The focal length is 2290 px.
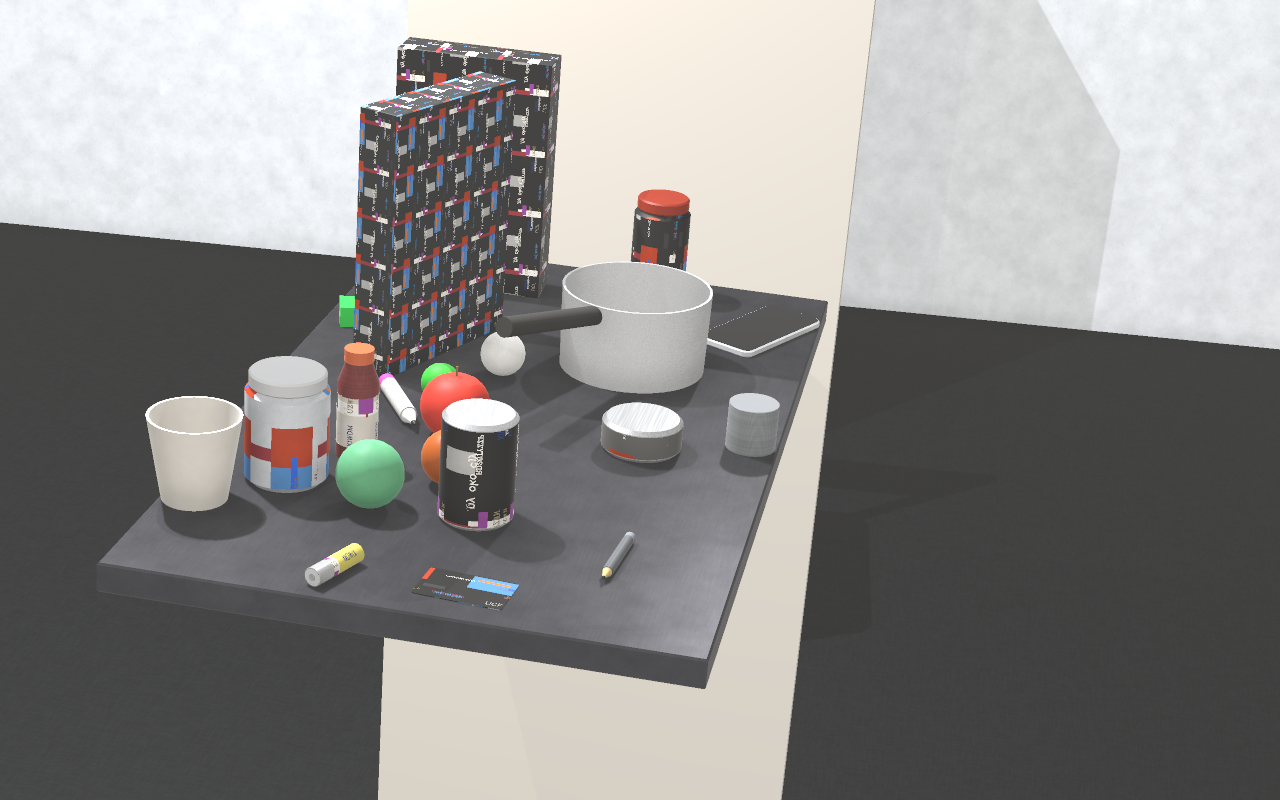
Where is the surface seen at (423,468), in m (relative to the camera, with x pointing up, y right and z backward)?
(-0.068, -0.214, -2.267)

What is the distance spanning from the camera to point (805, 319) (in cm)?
277.2

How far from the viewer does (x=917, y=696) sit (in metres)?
3.844

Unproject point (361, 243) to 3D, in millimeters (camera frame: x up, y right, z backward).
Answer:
(170, -302, -2486)

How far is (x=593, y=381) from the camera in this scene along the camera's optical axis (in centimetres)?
254.5

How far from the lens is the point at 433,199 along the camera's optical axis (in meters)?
2.503

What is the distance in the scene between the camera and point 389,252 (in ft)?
8.098

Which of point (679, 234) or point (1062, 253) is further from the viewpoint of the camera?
point (1062, 253)

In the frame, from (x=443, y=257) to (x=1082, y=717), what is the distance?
5.689 feet

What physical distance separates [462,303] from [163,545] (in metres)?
0.600

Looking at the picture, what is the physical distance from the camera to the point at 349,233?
561.0 cm

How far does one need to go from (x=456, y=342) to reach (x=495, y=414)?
45.6cm

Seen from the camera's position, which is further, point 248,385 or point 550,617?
point 248,385

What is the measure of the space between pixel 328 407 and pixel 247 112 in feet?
11.207

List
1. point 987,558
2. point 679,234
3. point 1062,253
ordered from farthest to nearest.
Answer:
1. point 1062,253
2. point 987,558
3. point 679,234

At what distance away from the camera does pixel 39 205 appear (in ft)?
18.522

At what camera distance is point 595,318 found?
8.199 ft
